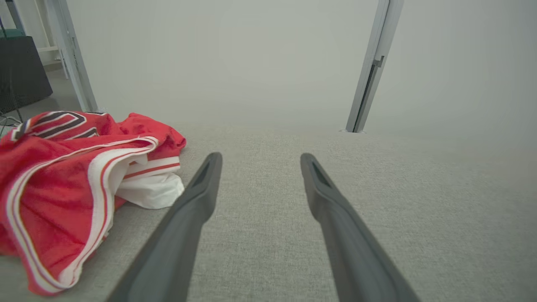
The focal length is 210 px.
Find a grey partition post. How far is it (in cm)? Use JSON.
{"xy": [390, 13], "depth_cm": 57.0}
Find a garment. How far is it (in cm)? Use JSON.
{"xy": [77, 155], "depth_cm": 18.2}
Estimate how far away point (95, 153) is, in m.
0.178
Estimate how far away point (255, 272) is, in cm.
18.0
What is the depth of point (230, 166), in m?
0.307
